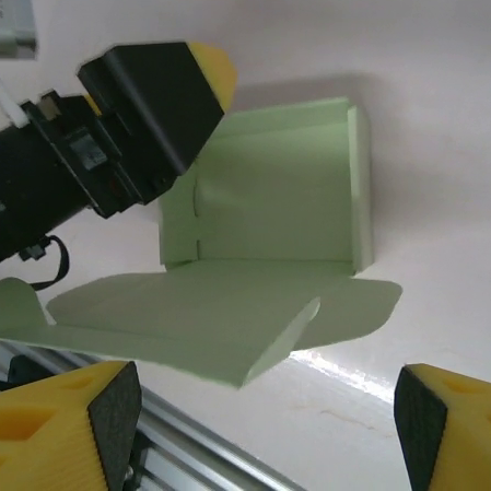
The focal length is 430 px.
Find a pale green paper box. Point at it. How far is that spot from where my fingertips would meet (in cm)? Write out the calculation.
Where the fingertips would meet: at (267, 382), depth ≈ 9.4 cm
Pale green paper box: at (267, 231), depth ≈ 33.1 cm
Ahead = object depth - fingertip depth = 33.1 - 9.4 = 23.7 cm
Right of the fingertips ≈ 0.3 cm
Down from the fingertips ≈ -3.2 cm
Total distance = √(ahead² + right² + down²) = √(23.7² + 0.3² + (-3.2)²) = 23.9 cm
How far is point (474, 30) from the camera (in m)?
0.261
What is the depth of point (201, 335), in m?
0.173
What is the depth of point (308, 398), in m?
0.319
